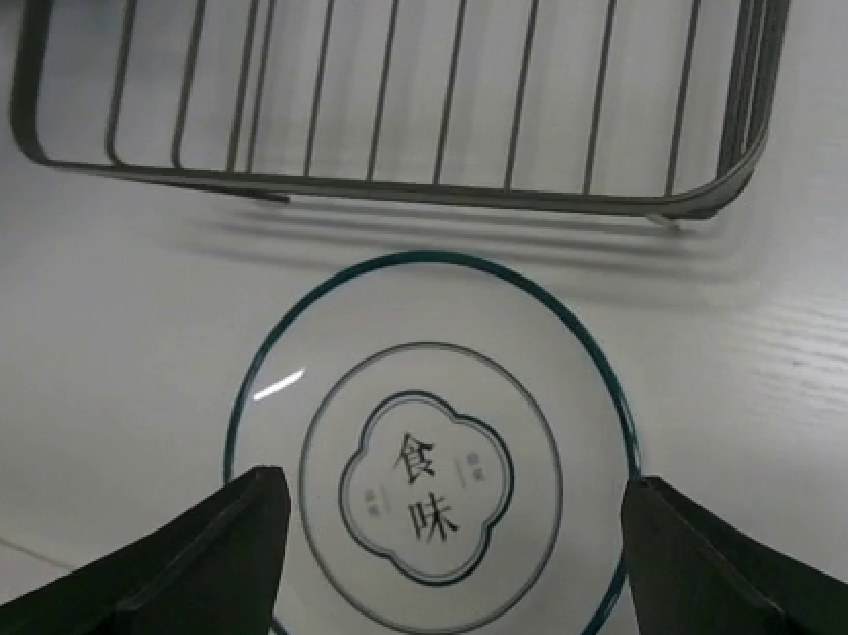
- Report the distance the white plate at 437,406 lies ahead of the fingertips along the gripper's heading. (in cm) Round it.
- It's 12 cm.
